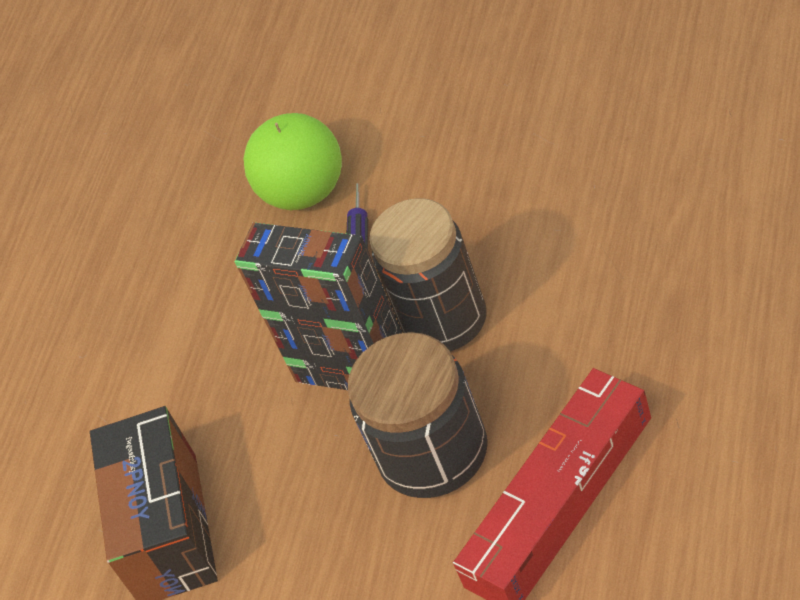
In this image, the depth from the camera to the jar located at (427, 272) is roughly 141 cm.
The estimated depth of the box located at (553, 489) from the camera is 134 cm.
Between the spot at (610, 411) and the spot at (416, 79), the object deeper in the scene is the spot at (416, 79).
